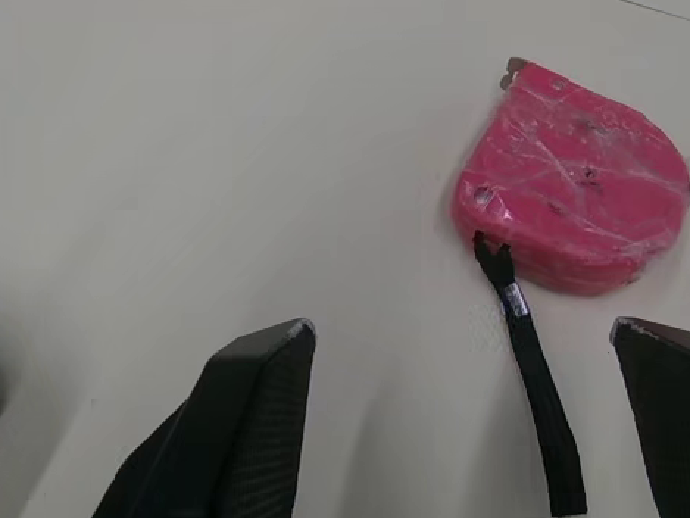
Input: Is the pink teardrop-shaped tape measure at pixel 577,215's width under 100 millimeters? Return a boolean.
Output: True
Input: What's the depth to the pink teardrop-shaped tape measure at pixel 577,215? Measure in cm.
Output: Roughly 14.5 centimeters
